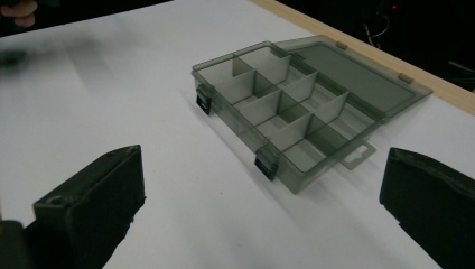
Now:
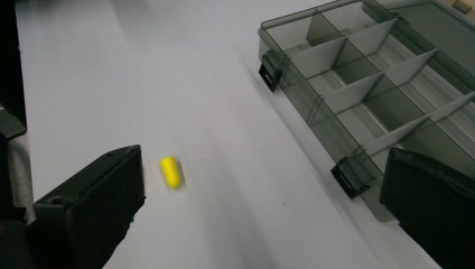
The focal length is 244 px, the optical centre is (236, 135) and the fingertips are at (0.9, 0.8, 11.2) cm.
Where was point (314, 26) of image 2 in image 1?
[235, 66]
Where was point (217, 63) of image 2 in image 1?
[164, 100]
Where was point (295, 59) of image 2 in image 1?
[219, 88]
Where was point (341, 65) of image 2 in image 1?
[258, 90]
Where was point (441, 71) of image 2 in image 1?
[325, 85]
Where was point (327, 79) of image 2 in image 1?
[249, 101]
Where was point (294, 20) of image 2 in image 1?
[218, 63]
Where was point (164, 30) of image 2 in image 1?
[119, 81]
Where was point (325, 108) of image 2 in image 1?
[241, 117]
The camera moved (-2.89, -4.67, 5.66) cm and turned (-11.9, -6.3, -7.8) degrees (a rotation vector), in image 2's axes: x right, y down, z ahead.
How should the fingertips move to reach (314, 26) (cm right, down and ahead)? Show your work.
In image 1: (235, 66)
Lens distortion: small
With the camera's turn undone = (235, 66) rotated by (11.9, 6.3, 7.8) degrees = (277, 9)
Parallax in x = 277 − 314 = -37 px
Pixels from centre = 277 − 236 = 41 px
Depth = (focal length × move right − pixels from centre × move ahead) / parallax = (244 × (-2.89) − 41 × 5.66) / (-37) = (-705.16 − 232.06) / (-37) = -937.22 / (-37) = 25.3 cm
Right of the camera = (x − centre x) × depth / focal length = (314 − 236) × 25.3 / 244 = 8.1 cm
Down from the camera = (y − centre y) × depth / focal length = (26 − 135) × 25.3 / 244 = -11.3 cm
From the fingertips = (right, down, depth) − fingertips = (8.1, -11.3, 25.3) − (0.9, 0.8, 11.2) = (7.2, -12.1, 14.1) cm
Would the fingertips close on that exact spot? no
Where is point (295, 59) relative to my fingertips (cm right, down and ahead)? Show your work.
In image 1: (219, 88)
Lens distortion: small
With the camera's turn undone = (219, 88) rotated by (11.9, 6.3, 7.8) degrees = (256, 32)
Parallax in x = 256 − 295 = -39 px
Pixels from centre = 256 − 236 = 20 px
Depth = (focal length × move right − pixels from centre × move ahead) / parallax = (244 × (-2.89) − 20 × 5.66) / (-39) = (-705.16 − 113.2) / (-39) = -818.36 / (-39) = 21.0 cm
Right of the camera = (x − centre x) × depth / focal length = (295 − 236) × 21.0 / 244 = 5.1 cm
Down from the camera = (y − centre y) × depth / focal length = (59 − 135) × 21.0 / 244 = -6.5 cm
From the fingertips = (right, down, depth) − fingertips = (5.1, -6.5, 21.0) − (0.9, 0.8, 11.2) = (4.2, -7.3, 9.8) cm
Would the fingertips close on that exact spot? no
